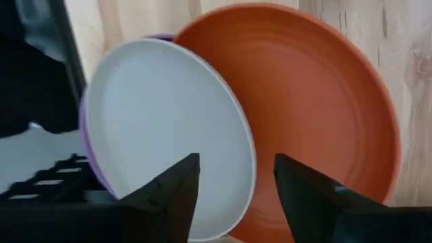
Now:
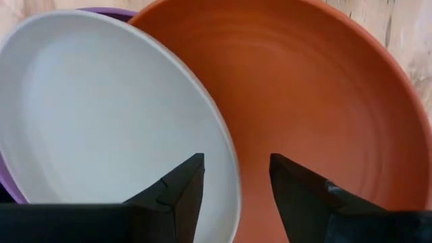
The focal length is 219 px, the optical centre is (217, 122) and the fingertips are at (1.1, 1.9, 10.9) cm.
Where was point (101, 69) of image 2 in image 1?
[155, 77]
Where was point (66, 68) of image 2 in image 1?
[133, 79]
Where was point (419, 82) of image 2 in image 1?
[426, 60]
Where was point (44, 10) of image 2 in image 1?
[116, 43]
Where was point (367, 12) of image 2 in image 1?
[361, 8]
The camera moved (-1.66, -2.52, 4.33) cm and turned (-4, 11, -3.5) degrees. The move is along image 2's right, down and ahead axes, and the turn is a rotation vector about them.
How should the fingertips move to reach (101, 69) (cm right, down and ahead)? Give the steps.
Match in image 1: (155, 77)
Lens distortion: small
Corrected for the turn = (155, 77) rotated by (4, -11, 3.5) degrees = (108, 51)
Parallax in y = 51 - 69 = -18 px
Pixels from centre = 51 - 122 = -71 px
Depth = (focal length · move down - pixels from centre · move ahead) / parallax = (219 · (-2.52) - (-71) · 4.33) / (-18) = (-551.88 - (-307.43)) / (-18) = -244.45 / (-18) = 13.6 cm
Right of the camera = (x - centre x) · depth / focal length = (101 - 217) · 13.6 / 219 = -7.2 cm
Down from the camera = (y - centre y) · depth / focal length = (69 - 122) · 13.6 / 219 = -3.3 cm
From the fingertips = (right, down, depth) - fingertips = (-7.2, -3.3, 13.6) - (1.1, 1.9, 10.9) = (-8.3, -5.2, 2.7) cm
Between the fingers? no
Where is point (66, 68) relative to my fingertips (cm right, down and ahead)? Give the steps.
Match in image 1: (133, 79)
Lens distortion: small, but the point shifts too little to triangulate reliably
Depth ≈ 13.5 cm
Right of the camera = (x - centre x) · depth / focal length = (66 - 217) · 13.5 / 219 = -9.3 cm
Down from the camera = (y - centre y) · depth / focal length = (68 - 122) · 13.5 / 219 = -3.3 cm
From the fingertips = (right, down, depth) - fingertips = (-9.3, -3.3, 13.5) - (1.1, 1.9, 10.9) = (-10.4, -5.2, 2.6) cm
Between the fingers? no
